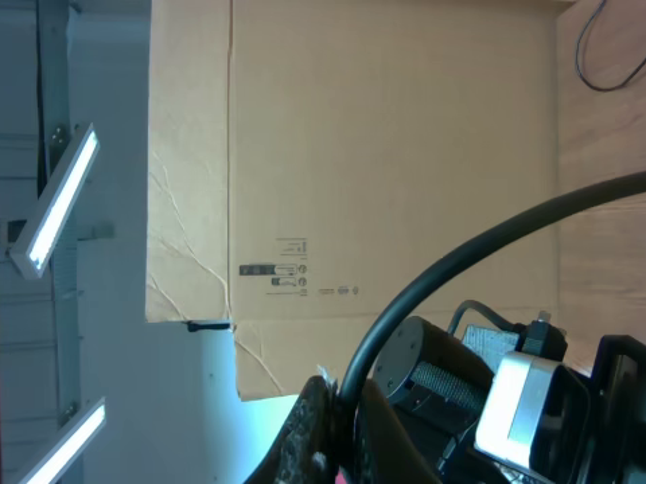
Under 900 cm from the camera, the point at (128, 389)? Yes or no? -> yes
